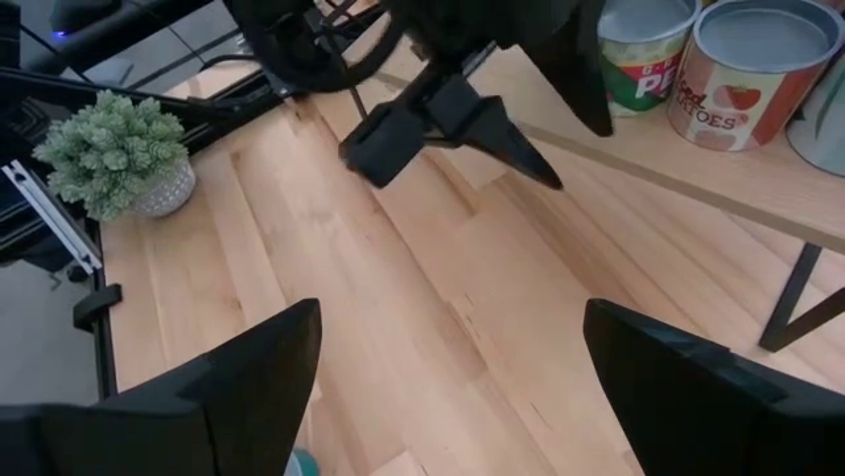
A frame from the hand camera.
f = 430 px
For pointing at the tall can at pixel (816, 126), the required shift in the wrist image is up.
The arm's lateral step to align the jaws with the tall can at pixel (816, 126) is 0.200 m right.
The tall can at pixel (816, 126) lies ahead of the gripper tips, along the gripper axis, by 0.137 m.
